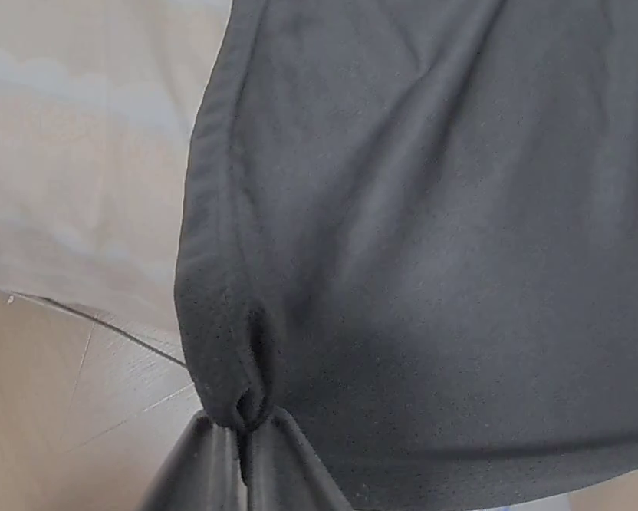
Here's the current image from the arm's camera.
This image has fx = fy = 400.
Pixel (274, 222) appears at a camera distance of 15.1 cm.
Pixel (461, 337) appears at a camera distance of 17.5 cm.
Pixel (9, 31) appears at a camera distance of 13.1 cm.
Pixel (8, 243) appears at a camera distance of 16.0 cm.
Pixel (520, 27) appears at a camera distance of 23.0 cm.
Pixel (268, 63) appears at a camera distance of 16.8 cm.
